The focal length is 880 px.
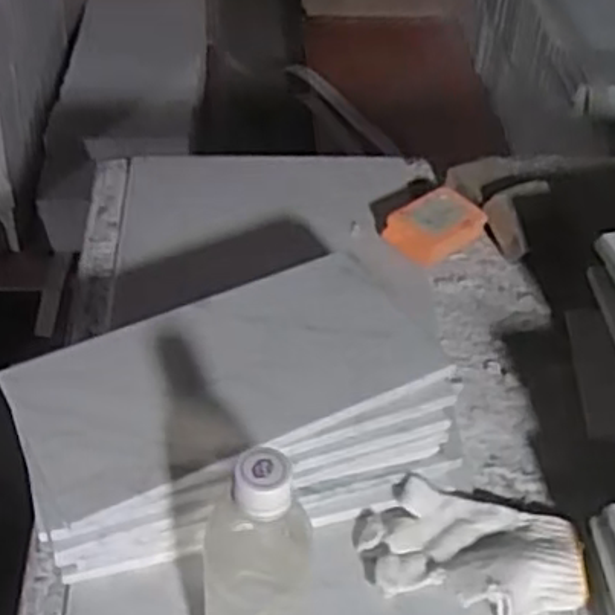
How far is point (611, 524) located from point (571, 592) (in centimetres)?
5.8

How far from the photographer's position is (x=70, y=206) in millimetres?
1854

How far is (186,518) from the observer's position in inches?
24.06

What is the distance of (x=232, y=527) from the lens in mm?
511

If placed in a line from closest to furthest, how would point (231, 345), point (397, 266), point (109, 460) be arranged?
point (109, 460) < point (231, 345) < point (397, 266)

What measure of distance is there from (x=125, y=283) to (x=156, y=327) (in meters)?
0.203

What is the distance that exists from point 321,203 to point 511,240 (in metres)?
0.202

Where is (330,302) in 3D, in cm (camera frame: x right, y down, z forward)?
(1.6, -0.2, 71.5)

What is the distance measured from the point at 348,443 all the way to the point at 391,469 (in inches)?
1.71

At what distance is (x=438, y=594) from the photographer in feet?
2.023

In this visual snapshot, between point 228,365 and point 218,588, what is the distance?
0.202 metres

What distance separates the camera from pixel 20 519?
73.76 inches

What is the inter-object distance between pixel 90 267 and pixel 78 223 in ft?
3.183

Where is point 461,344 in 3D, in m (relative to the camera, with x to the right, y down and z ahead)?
(0.139, 0.036, 0.831)

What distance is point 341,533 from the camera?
65.4 centimetres

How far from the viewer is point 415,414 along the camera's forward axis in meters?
0.668

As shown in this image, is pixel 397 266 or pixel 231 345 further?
pixel 397 266

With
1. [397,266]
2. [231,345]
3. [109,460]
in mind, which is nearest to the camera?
[109,460]

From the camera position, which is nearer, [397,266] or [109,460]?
[109,460]

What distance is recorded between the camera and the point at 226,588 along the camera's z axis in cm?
48.8

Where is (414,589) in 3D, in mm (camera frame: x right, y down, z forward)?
(75, 201, 620)

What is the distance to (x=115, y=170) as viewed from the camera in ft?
3.345
